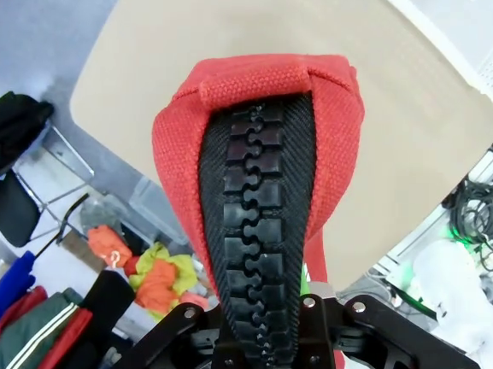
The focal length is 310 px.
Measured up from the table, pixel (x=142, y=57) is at 0.000 meters.
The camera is 0.427 meters above the table.
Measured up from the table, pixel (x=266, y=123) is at 0.352 meters.
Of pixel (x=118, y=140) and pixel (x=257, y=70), pixel (x=118, y=140) is lower.
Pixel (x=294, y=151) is 0.356 meters above the table.
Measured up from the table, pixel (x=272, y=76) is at 0.343 meters.
